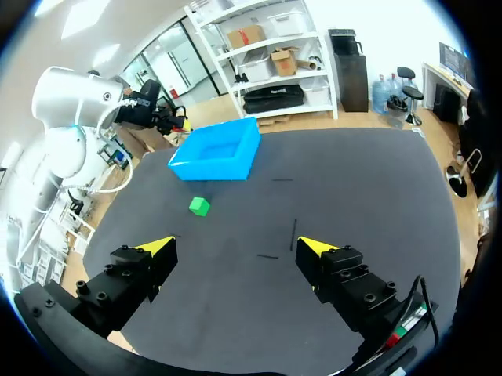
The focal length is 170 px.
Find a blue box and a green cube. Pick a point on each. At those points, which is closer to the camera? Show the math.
Blue box: at (216, 150), depth ≈ 51.9 cm
Green cube: at (200, 205), depth ≈ 34.8 cm
Comparison: 34.8 < 51.9
Answer: green cube
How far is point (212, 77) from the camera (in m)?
3.043
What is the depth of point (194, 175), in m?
0.431
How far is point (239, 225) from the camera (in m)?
0.313
